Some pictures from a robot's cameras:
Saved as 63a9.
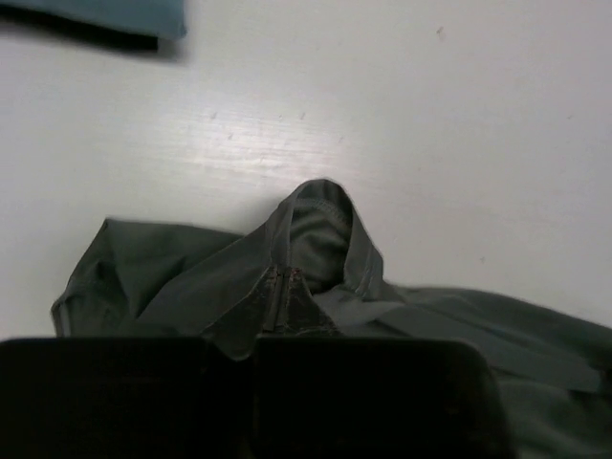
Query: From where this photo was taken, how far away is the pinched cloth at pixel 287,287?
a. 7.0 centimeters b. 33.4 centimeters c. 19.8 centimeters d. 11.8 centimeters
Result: d. 11.8 centimeters
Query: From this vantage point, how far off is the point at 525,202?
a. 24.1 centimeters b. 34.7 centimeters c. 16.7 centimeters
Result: b. 34.7 centimeters
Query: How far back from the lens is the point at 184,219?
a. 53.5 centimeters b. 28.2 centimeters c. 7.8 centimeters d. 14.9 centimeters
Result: b. 28.2 centimeters
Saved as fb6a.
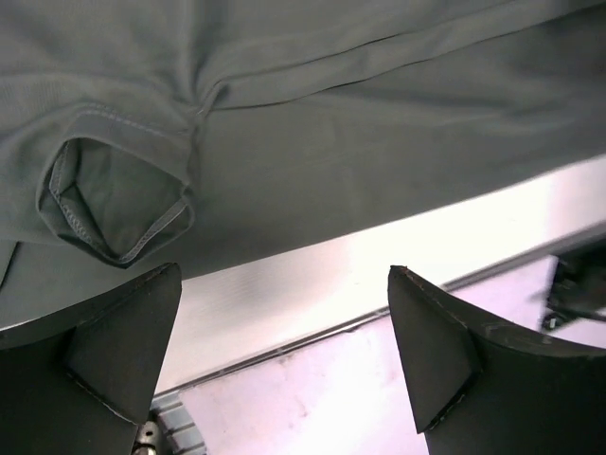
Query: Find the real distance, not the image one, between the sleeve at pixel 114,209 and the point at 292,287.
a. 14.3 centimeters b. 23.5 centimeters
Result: a. 14.3 centimeters
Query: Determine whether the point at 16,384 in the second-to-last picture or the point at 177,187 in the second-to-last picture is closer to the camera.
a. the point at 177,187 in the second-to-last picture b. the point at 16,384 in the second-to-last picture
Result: b. the point at 16,384 in the second-to-last picture
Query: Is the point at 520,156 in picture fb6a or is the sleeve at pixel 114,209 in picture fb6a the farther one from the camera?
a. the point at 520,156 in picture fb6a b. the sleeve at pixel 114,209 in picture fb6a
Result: a. the point at 520,156 in picture fb6a
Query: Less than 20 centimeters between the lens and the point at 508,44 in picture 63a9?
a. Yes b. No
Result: b. No
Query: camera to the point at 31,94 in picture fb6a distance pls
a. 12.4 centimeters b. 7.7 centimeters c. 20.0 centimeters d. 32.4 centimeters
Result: c. 20.0 centimeters
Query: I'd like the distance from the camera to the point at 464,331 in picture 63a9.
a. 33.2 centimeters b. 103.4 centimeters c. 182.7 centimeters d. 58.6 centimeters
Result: a. 33.2 centimeters
